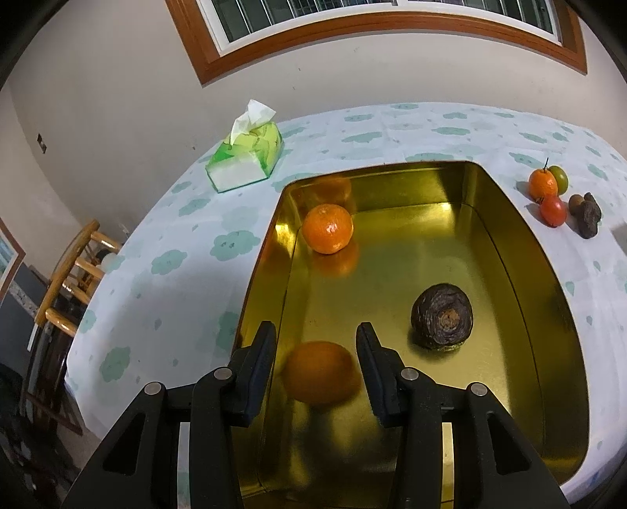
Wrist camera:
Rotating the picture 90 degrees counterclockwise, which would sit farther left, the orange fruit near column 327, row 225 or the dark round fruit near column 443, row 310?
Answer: the orange fruit
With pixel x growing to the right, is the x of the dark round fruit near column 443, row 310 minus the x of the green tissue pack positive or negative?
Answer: positive
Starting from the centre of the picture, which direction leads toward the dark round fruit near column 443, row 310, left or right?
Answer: right
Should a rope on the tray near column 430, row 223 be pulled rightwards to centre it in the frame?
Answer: no
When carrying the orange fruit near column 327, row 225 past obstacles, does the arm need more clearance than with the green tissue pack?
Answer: no
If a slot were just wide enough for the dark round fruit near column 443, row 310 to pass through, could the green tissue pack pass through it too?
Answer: no
